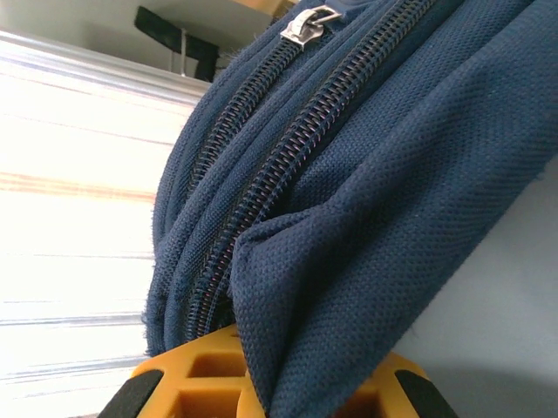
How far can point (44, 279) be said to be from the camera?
1.816 feet

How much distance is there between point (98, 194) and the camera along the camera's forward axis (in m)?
0.623

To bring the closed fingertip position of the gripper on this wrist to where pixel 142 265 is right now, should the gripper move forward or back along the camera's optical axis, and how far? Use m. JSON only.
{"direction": "forward", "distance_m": 0.538}

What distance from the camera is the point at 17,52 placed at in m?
0.592

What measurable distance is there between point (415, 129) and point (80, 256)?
2.133ft

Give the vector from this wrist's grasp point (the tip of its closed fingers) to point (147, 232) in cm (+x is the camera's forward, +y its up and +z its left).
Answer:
(55.6, -1.4, 24.6)

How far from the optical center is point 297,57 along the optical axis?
8.2 centimetres

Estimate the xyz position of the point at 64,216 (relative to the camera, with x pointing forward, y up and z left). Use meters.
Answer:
(0.587, -0.016, 0.367)

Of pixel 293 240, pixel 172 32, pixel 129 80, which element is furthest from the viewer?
pixel 172 32

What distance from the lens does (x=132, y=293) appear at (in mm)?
612

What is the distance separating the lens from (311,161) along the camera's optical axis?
63 mm

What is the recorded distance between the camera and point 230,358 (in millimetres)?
71

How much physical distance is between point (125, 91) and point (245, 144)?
2.350 feet

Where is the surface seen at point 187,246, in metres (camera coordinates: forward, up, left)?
(0.071, -0.008, 0.018)

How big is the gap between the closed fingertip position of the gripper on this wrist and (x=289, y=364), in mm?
45

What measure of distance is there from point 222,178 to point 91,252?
61.7 cm

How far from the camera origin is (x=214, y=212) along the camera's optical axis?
0.069 metres

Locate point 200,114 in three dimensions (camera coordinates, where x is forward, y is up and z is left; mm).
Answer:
(89, 24, 20)

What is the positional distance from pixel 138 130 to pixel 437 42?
70.4 centimetres

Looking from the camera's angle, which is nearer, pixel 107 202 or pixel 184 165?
pixel 184 165

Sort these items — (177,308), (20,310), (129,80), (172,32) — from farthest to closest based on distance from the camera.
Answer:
(172,32) → (129,80) → (20,310) → (177,308)

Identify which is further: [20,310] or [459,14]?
[20,310]

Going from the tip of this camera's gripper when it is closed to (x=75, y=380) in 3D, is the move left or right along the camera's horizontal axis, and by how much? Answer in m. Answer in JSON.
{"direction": "left", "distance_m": 0.321}

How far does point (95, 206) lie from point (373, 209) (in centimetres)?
65.9

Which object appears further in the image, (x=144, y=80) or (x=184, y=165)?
(x=144, y=80)

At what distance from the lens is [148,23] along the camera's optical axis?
247.3 cm
